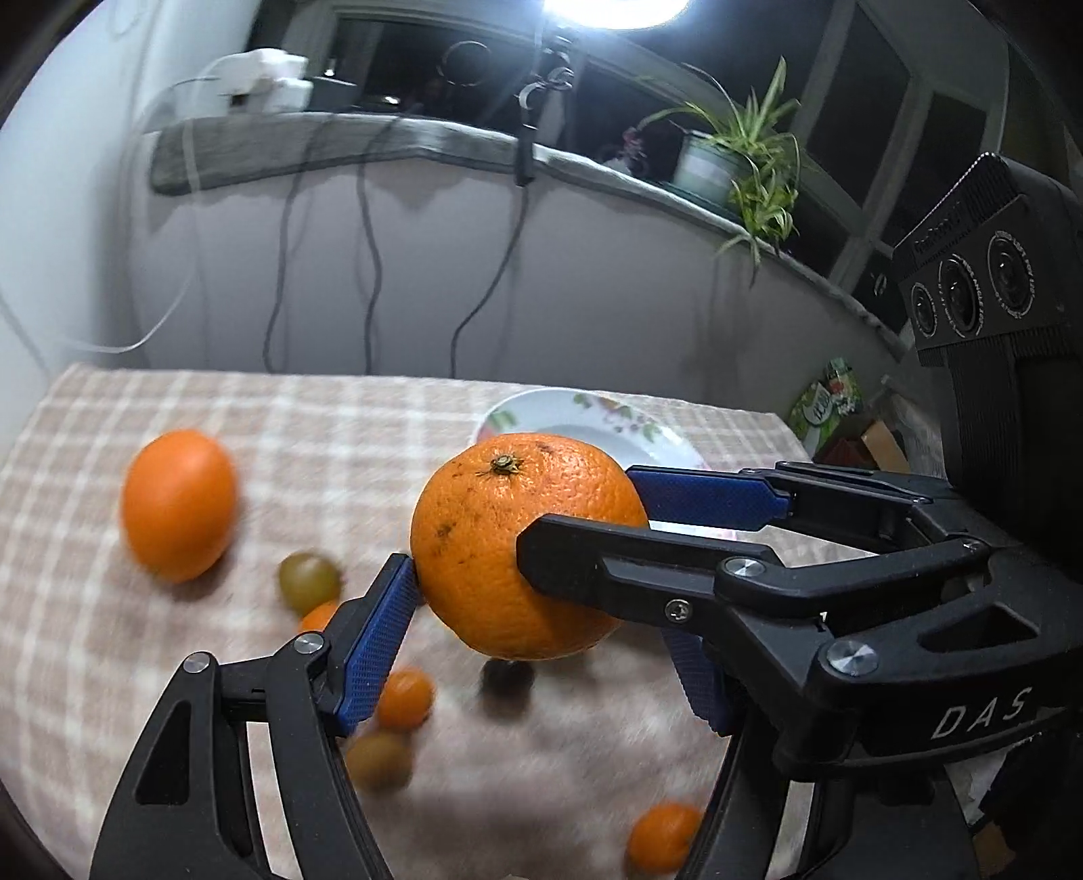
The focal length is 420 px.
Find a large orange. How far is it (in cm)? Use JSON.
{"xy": [475, 506], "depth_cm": 10.6}
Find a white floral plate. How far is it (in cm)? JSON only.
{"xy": [614, 426], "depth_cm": 31.2}
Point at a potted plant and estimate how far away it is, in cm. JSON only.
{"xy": [742, 163], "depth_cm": 43.0}
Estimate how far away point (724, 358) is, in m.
0.655
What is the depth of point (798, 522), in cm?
11.5
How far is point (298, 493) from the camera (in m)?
0.213
